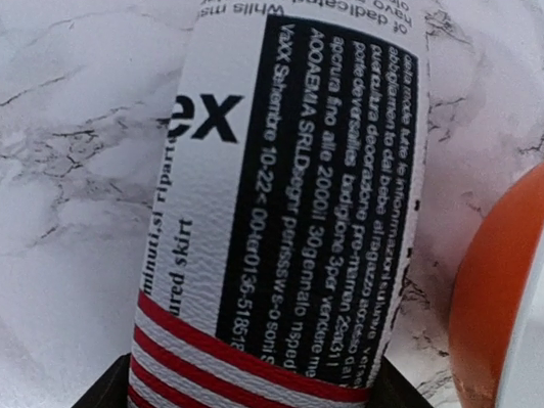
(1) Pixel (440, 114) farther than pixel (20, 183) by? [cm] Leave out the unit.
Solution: 3.3
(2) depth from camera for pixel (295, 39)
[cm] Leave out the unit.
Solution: 6.2
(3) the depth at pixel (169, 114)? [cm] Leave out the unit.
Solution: 9.9
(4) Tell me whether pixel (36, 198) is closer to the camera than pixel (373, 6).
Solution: No
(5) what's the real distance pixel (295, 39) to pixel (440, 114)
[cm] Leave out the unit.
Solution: 8.4
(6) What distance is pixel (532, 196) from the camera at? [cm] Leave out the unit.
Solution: 7.4
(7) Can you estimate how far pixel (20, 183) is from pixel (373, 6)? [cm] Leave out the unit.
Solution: 10.7
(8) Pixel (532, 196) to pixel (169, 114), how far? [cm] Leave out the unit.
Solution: 10.3
